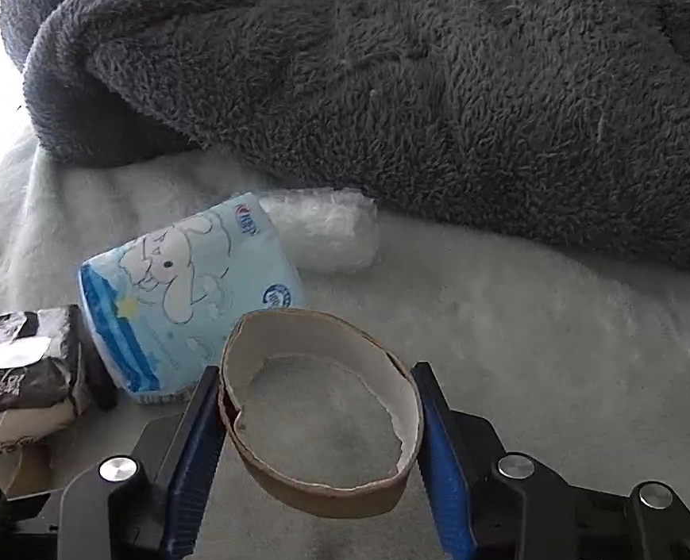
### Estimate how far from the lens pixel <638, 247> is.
Around 6.8 in

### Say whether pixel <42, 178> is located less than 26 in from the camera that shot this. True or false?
True

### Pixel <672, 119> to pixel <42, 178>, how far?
Around 13.8 in

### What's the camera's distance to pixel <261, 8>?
Around 8.2 in

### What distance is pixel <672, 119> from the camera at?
Around 5.8 in

